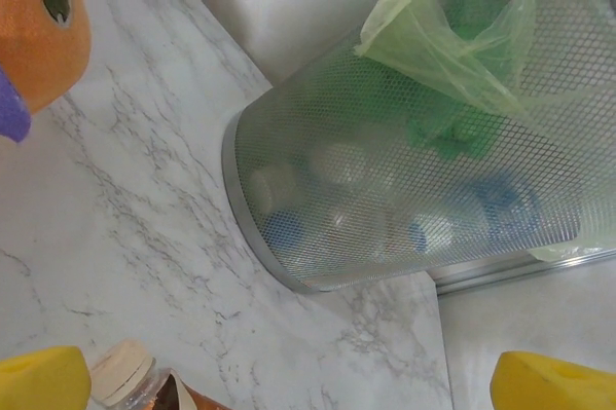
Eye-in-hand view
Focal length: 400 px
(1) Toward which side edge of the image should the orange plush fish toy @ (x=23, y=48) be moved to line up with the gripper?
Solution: right
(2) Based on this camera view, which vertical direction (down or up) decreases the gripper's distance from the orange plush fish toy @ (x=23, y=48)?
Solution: up
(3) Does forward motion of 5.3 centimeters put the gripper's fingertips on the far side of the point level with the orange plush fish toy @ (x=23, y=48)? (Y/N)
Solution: N
